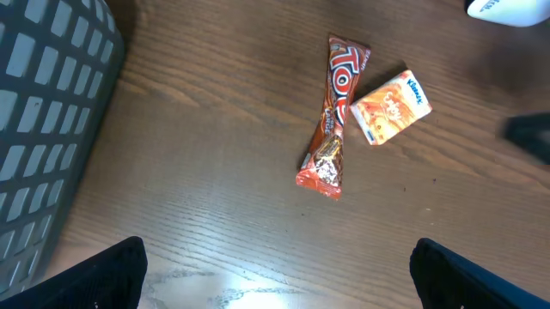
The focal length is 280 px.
Q: Which is nearest the camera out of the red-orange candy bar and the grey plastic basket?
A: grey plastic basket
Q: Please check if the orange box's width goes beyond 3 cm. Return a boolean.
A: true
Q: distance the orange box seen at (387, 111) and the red-orange candy bar seen at (320, 174)
Answer in cm.
A: 9.9
